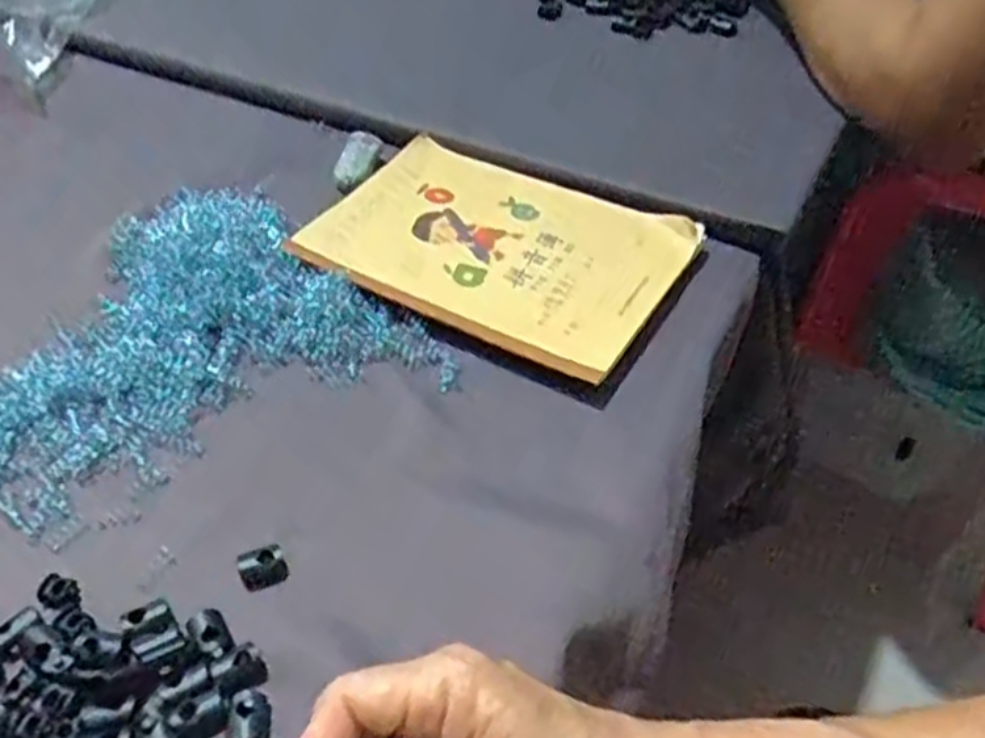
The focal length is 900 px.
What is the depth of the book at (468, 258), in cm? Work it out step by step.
Edge pixels: (287, 248), (703, 226)
Actual span ~ 24.5 cm
Span in the image = sqrt((703 - 287)**2 + (248 - 226)**2) = 417 px
Depth = focal length * actual span / span in the image = 900 * 24.5 / 417 = 52.9 cm
